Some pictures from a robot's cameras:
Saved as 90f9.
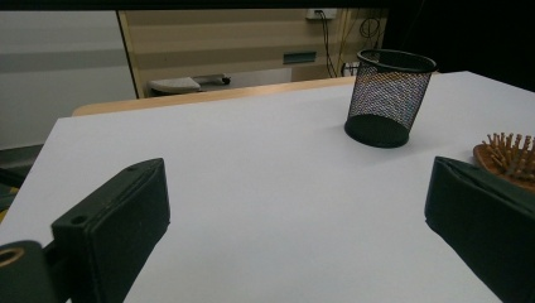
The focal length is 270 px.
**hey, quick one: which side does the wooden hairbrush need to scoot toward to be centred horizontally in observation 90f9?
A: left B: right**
A

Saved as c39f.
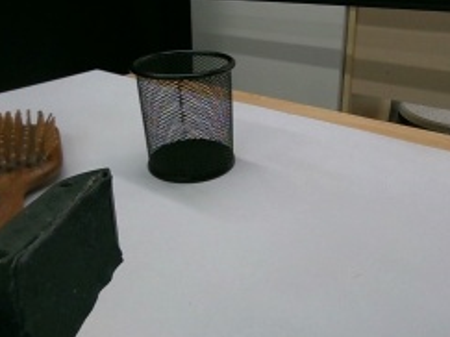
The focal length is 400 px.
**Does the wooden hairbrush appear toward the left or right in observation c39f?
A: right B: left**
B

